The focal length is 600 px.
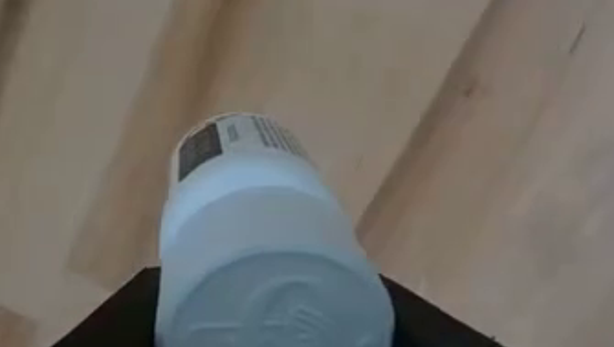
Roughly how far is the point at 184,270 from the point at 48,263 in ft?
0.530

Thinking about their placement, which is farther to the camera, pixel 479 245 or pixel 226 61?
pixel 479 245

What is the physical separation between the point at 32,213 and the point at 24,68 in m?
0.055

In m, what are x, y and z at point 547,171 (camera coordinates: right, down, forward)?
(0.083, 0.000, 0.225)

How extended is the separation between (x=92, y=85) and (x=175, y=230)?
0.124m

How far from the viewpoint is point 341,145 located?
0.215 meters

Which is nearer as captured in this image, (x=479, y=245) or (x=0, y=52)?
(x=0, y=52)

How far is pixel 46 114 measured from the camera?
20.0 cm

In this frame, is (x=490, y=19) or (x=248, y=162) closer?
(x=248, y=162)

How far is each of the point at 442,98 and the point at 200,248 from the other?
0.148 m

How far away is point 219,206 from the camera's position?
0.091m

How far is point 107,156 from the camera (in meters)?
0.207

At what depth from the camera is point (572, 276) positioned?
0.240 m

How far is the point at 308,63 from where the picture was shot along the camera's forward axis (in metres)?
0.204

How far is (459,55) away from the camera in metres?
0.209

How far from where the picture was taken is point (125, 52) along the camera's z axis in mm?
196

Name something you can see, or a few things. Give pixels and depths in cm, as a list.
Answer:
- white-capped bottle [261, 298]: 7.8 cm

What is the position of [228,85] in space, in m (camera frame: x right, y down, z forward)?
(-0.027, -0.030, 0.204)
